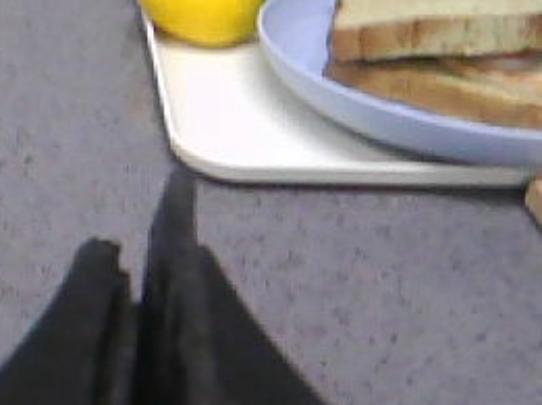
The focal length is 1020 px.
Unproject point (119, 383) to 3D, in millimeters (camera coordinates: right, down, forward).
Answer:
(-15, 17, 101)

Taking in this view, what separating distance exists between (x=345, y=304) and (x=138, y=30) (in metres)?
0.277

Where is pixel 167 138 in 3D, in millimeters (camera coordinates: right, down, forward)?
(-53, -33, 518)

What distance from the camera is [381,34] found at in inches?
21.05

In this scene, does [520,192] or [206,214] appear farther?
[520,192]

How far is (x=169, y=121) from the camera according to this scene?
0.503 meters

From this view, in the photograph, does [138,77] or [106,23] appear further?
[106,23]

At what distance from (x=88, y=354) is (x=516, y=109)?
1.523 feet

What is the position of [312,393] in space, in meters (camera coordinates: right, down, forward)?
(0.003, 0.016, 0.091)

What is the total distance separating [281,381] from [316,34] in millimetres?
528

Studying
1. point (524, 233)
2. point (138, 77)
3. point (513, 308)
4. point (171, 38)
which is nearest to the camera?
point (513, 308)

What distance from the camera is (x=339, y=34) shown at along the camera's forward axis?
535 millimetres

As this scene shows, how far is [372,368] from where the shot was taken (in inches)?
15.48

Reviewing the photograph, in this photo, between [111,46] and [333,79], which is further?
[111,46]

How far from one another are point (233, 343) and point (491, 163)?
1.391 ft

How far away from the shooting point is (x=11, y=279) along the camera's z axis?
0.405 meters

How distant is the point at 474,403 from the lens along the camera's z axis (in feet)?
1.273

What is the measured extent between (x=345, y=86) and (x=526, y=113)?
0.301 ft

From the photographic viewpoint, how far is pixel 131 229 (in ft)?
1.460

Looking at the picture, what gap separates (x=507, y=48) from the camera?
1.748 ft

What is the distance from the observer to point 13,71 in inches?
21.91

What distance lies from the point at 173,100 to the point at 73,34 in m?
0.101

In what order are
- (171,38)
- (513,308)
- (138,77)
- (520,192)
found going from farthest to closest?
(171,38) > (138,77) > (520,192) > (513,308)
